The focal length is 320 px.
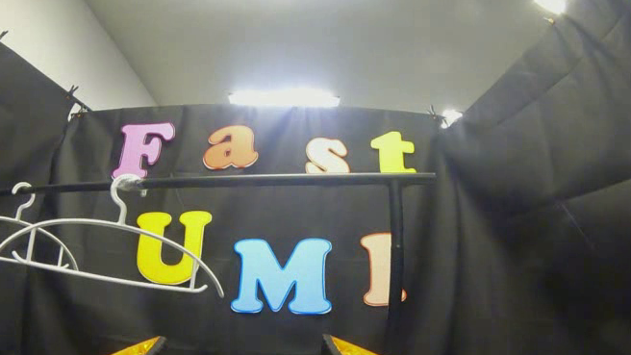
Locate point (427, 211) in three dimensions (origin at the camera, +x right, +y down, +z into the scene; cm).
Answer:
(44.6, 13.7, 115.5)

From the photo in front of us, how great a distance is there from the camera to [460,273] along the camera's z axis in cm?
99.1

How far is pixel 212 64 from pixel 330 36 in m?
1.184

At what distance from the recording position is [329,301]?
0.967m

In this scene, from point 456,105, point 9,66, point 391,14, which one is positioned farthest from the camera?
point 456,105

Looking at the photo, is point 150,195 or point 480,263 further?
point 150,195

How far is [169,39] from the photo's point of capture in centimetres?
237.5

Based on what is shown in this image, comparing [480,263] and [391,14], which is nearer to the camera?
[480,263]

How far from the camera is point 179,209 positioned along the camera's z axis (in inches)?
41.90

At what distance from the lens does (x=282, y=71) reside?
2.902 m

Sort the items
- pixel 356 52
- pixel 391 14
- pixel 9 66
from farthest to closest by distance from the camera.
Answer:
1. pixel 356 52
2. pixel 391 14
3. pixel 9 66

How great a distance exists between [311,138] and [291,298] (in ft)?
2.367

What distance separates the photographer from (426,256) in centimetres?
106.2

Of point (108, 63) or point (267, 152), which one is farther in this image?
point (108, 63)

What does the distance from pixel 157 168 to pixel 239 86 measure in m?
2.224

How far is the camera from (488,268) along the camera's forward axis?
2.869 feet

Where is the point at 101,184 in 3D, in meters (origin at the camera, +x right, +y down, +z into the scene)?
(-0.350, 0.004, 0.420)

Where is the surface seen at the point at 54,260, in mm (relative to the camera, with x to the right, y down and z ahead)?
(-1020, 352, 851)

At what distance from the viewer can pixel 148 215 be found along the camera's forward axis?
1.032 meters

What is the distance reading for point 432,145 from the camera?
131.7cm

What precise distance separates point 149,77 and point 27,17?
1653mm

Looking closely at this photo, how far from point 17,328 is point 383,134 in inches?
69.27

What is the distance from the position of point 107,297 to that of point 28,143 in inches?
32.78
